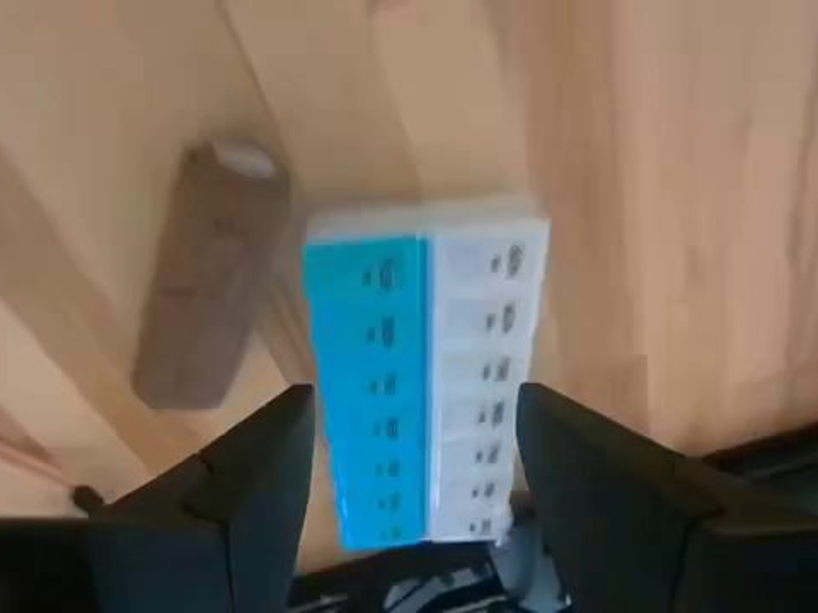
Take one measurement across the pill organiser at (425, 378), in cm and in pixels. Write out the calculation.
Physical span ≈ 9.0 cm
Edge pixels: (318, 381), (528, 367)
Apparent span = √((528 - 318)² + (381 - 367)²) = 210 px
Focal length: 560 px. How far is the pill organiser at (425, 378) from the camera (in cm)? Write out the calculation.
Depth = focal length × physical span / apparent span = 560 × 9.0 / 210 = 24.0 cm
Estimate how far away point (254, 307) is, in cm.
24.7
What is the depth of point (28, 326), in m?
0.240
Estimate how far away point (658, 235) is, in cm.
24.7
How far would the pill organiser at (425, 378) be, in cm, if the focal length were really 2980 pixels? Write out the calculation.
Depth = focal length × physical span / apparent span = 2980 × 9.0 / 210 = 127.7 cm
